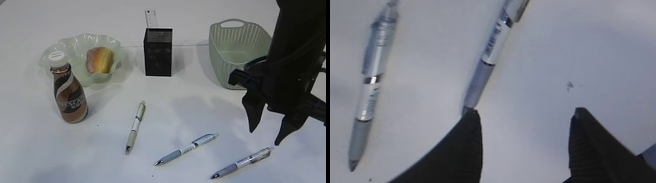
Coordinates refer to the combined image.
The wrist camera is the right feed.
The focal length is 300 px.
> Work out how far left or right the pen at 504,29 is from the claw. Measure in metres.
left: 0.012 m
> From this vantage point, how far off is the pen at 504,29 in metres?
about 0.211 m
